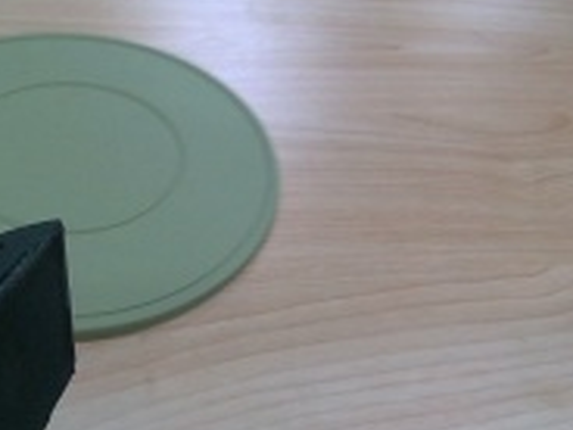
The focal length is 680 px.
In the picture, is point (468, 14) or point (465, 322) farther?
point (468, 14)

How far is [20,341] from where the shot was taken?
0.260 ft

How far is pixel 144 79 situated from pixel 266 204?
0.09 m

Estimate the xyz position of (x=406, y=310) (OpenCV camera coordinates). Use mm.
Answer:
(43, 34, 242)

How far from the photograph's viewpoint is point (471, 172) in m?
0.30

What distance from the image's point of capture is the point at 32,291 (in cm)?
8.3

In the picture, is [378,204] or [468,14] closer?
[378,204]

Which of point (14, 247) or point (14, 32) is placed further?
point (14, 32)

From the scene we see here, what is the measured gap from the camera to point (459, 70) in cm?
36.1

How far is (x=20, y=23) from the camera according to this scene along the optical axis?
1.025ft

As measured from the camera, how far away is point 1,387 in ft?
0.25

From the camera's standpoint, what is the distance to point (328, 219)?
265 millimetres

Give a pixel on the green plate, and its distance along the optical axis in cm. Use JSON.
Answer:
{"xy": [54, 176], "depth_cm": 24.6}

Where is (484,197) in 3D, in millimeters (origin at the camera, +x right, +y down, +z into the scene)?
(86, -7, 293)

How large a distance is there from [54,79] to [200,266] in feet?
0.37

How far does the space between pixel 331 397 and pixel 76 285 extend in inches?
3.49

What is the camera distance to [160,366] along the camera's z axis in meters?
0.21

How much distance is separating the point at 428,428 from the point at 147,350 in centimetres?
9.1
